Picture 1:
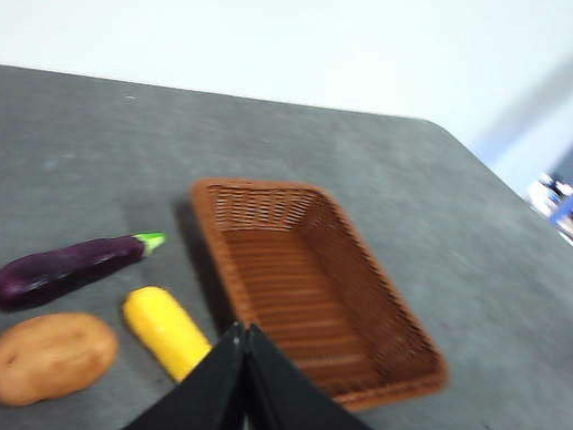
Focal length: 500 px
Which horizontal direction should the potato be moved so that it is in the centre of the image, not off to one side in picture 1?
right
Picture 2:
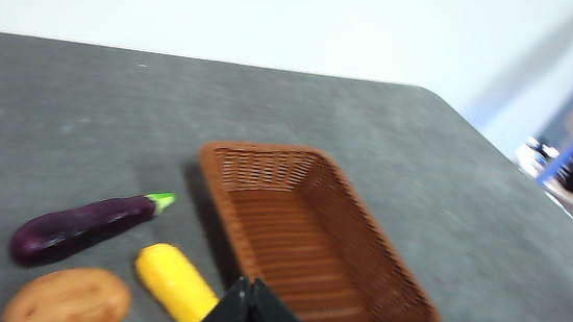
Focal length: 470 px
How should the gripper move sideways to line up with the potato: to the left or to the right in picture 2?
left
